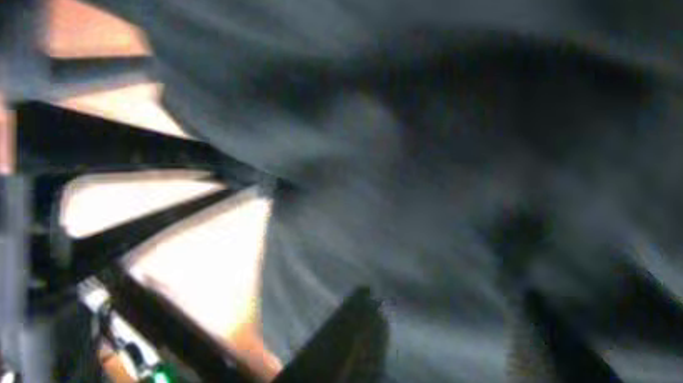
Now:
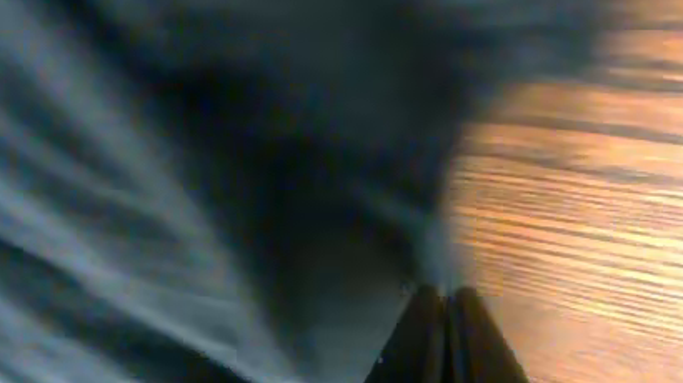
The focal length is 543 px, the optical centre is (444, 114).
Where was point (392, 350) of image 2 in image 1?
on the gripper
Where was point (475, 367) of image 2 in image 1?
on the gripper
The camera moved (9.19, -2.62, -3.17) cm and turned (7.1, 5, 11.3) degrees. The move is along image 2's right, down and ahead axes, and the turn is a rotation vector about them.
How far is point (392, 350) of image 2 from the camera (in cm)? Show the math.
Same point in image 1: it moves with the camera, so can't triangulate
Depth ≈ 6.8 cm
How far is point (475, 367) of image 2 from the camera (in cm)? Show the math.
Same point in image 1: it moves with the camera, so can't triangulate
Depth ≈ 6.3 cm
